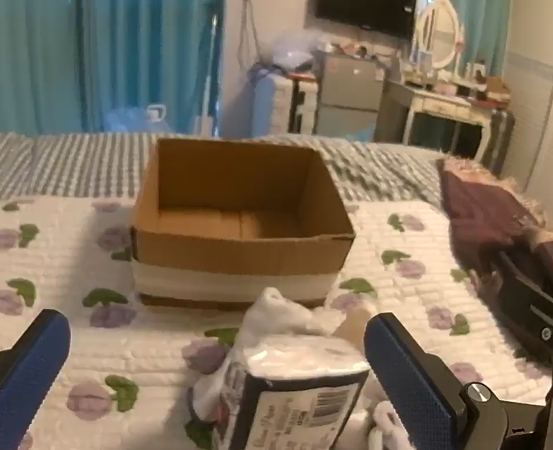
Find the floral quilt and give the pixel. [113, 334]
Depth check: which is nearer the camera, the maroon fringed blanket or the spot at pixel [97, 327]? spot at pixel [97, 327]
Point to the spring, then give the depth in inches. not in frame
